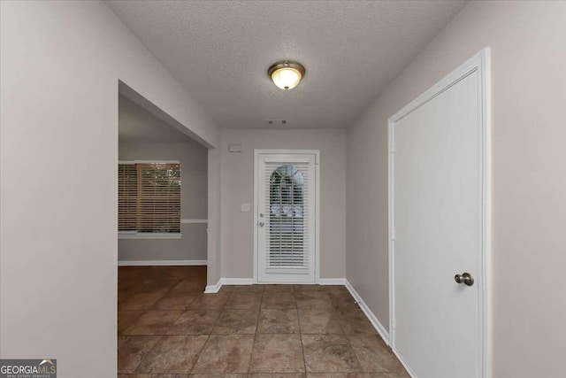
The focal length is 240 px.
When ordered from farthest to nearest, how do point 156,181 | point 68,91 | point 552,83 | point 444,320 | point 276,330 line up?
point 156,181 → point 276,330 → point 444,320 → point 68,91 → point 552,83

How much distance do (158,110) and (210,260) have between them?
90.5 inches

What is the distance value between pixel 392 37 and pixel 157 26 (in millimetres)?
1457

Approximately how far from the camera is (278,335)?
7.68 ft

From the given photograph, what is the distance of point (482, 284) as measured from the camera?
1.17 meters

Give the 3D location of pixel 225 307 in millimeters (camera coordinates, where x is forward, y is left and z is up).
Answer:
(2963, 724, -1481)

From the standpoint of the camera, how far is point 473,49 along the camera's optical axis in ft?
4.01

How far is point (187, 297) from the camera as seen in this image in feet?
10.8

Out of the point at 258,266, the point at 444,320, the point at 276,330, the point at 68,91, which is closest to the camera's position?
the point at 68,91

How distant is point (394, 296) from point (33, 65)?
8.72 feet

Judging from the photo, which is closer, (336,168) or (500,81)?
(500,81)

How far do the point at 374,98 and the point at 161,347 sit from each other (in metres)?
3.19

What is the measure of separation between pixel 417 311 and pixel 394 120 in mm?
1526

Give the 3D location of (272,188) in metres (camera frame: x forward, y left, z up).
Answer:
(3.78, 0.16, 0.01)

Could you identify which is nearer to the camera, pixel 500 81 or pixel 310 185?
pixel 500 81

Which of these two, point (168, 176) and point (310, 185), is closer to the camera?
point (310, 185)

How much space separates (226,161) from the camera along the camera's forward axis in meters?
3.72

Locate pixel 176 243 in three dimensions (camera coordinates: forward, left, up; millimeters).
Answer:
(4801, 2157, -1110)

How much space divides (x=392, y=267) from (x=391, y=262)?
46 millimetres

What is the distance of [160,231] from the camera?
483 centimetres

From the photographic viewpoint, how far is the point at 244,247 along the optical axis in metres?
3.74

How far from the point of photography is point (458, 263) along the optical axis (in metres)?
1.33

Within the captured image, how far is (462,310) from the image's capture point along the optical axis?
1.29 m
